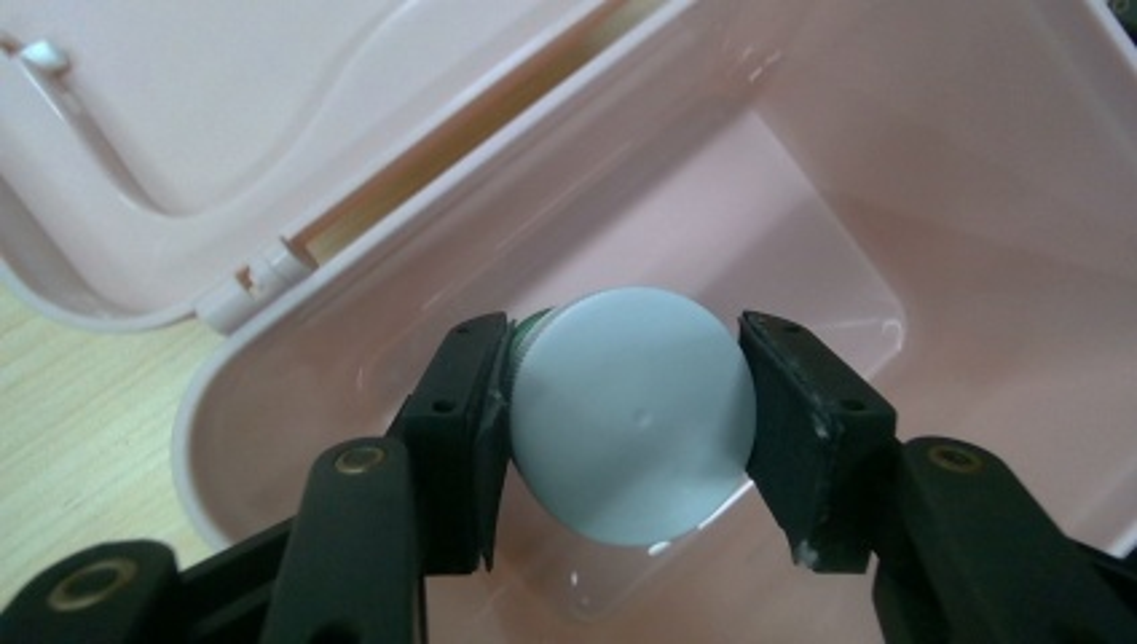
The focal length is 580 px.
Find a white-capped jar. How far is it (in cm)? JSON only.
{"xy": [631, 409], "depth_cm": 7.7}
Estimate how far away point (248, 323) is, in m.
0.105
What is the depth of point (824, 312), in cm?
25.4
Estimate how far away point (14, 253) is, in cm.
11.2
